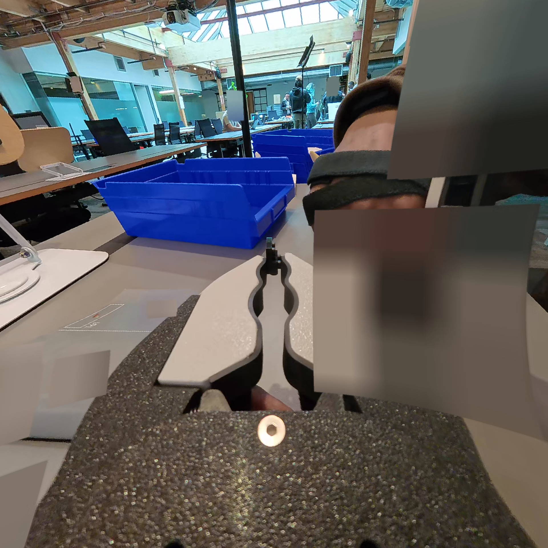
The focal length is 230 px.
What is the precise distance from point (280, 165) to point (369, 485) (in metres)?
0.50

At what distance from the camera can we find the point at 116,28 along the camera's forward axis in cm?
494.3

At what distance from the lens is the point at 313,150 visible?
0.81 meters

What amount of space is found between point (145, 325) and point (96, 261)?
0.23m

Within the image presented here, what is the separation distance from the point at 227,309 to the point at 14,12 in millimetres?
8316

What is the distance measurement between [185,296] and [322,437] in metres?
0.26

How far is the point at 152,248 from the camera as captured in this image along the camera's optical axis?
0.40 m

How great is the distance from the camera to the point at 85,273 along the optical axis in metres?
0.34

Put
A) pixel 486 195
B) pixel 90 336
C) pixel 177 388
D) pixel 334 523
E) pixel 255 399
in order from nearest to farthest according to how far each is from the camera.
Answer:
pixel 334 523 → pixel 177 388 → pixel 486 195 → pixel 255 399 → pixel 90 336

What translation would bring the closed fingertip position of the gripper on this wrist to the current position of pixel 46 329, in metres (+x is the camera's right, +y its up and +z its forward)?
(-0.248, -0.070, 0.107)

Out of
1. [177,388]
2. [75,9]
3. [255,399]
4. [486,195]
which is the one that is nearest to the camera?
[177,388]

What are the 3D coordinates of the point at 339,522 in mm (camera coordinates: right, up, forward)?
(11, -41, 38)

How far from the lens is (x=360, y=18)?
14.884ft

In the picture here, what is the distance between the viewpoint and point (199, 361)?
0.07 metres

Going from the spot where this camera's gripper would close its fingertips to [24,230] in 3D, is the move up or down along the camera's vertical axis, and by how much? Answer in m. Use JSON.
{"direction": "up", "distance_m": 0.291}

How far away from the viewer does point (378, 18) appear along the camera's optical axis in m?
4.85

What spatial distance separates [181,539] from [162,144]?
6171 mm

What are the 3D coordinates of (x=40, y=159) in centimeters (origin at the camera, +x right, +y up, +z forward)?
(-147.0, 72.1, 145.0)

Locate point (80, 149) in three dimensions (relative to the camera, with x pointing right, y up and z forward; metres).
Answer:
(-3.707, 2.386, 4.394)

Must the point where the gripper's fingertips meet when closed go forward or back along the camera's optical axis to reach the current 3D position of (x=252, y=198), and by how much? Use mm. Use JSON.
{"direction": "forward", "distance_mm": 376}

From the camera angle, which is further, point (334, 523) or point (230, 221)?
point (230, 221)

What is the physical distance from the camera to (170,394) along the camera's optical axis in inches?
2.40

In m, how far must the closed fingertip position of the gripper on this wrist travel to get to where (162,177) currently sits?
0.48

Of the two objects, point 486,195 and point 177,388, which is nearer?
point 177,388

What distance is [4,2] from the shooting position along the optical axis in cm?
431.1

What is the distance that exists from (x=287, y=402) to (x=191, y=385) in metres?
0.13
